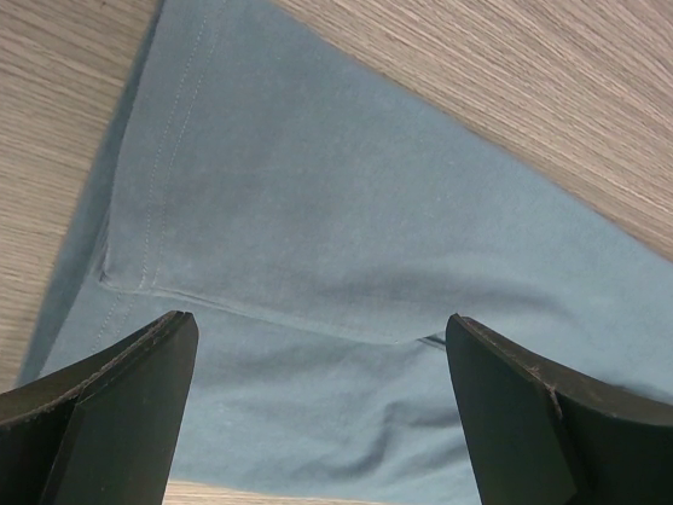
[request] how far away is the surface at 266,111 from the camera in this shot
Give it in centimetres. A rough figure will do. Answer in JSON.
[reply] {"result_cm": 21}
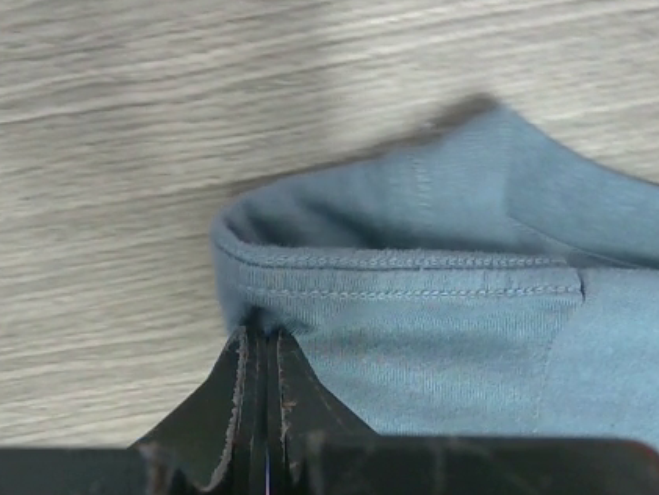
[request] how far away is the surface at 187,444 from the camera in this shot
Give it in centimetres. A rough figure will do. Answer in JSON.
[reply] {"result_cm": 8}
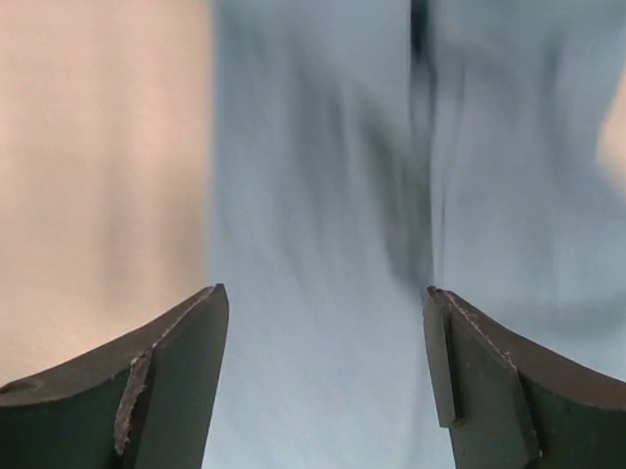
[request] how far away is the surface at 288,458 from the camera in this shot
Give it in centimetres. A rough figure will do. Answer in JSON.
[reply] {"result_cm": 29}
